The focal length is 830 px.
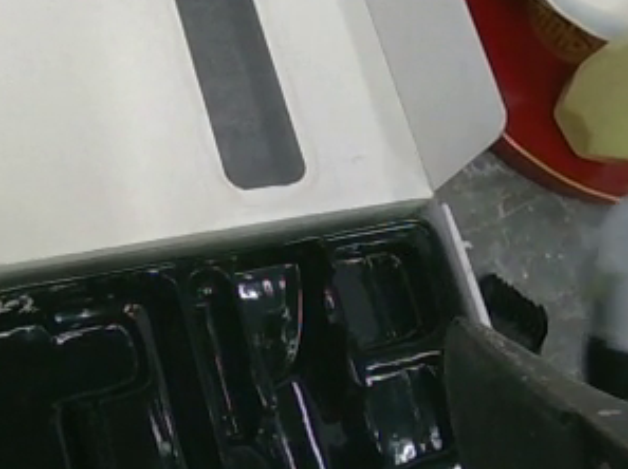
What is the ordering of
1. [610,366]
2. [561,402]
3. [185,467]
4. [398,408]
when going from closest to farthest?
[561,402]
[610,366]
[185,467]
[398,408]

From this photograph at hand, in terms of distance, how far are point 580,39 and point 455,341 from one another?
49.1cm

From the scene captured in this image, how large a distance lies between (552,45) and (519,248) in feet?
0.521

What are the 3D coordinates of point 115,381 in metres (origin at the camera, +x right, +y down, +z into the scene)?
(-0.088, 0.065, 0.359)

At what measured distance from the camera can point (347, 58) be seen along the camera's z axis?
44.9 cm

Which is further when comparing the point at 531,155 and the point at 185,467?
the point at 531,155

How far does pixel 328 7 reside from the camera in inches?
17.89

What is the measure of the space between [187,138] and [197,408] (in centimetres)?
12.5

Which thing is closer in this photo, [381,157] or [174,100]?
[174,100]

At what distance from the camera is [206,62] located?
0.406 meters

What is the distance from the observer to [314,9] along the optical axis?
1.474 ft

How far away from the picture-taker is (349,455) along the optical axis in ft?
1.278

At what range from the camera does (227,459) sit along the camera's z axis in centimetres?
36.0

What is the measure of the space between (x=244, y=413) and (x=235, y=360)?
0.024 meters

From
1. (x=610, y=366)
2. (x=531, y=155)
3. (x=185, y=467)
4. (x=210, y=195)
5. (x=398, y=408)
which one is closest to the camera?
(x=610, y=366)

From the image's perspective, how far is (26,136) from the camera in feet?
1.147

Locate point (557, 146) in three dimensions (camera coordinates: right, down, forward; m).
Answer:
(0.162, -0.059, 0.580)

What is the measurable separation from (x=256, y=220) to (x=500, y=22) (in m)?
0.293

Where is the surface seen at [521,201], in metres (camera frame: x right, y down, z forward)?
(0.133, -0.021, 0.558)

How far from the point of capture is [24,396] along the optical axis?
0.334 meters

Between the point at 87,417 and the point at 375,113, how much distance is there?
21.6 cm

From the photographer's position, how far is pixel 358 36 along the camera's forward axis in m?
0.457

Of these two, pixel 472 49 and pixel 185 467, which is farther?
pixel 472 49
